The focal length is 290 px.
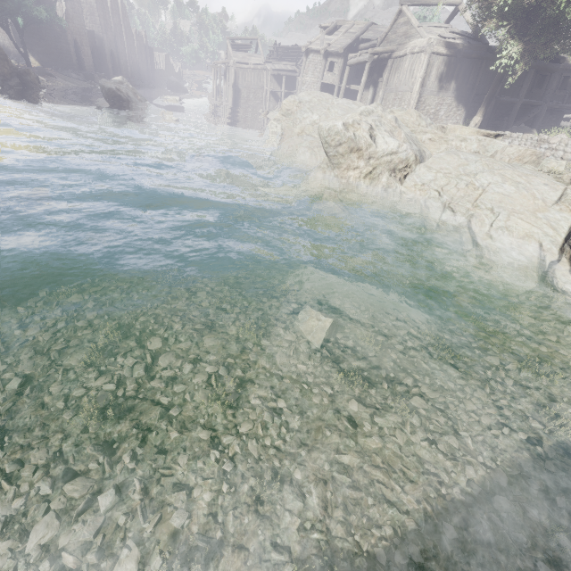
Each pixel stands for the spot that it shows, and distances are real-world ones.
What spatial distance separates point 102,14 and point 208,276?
227 feet

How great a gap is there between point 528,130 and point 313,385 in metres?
23.6

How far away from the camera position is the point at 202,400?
3.71 m

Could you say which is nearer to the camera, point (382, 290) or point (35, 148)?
point (382, 290)

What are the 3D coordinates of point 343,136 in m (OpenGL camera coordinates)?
(2.03, 5.16, -9.91)

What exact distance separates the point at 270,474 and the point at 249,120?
38.7 meters

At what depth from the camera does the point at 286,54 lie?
48969 mm

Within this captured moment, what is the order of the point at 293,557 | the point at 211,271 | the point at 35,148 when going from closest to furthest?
1. the point at 293,557
2. the point at 211,271
3. the point at 35,148

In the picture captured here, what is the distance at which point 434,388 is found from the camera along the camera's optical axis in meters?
4.27

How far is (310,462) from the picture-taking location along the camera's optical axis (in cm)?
327

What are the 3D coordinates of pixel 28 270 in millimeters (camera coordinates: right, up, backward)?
(-5261, 302, -5855)

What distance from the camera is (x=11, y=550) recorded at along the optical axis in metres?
2.53

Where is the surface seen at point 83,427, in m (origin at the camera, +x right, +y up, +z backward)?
(-2.43, -1.71, -3.43)

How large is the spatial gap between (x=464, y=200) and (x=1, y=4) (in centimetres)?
4616

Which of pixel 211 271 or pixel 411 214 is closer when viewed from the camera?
pixel 211 271

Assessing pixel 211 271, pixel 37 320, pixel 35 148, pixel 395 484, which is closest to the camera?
pixel 395 484

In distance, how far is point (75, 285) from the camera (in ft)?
18.0

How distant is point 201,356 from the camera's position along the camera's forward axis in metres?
4.41

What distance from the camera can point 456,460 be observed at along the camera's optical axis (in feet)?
11.2

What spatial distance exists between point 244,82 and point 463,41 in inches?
1311

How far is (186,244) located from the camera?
764 cm

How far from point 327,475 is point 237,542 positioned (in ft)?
3.57

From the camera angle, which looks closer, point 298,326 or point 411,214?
point 298,326
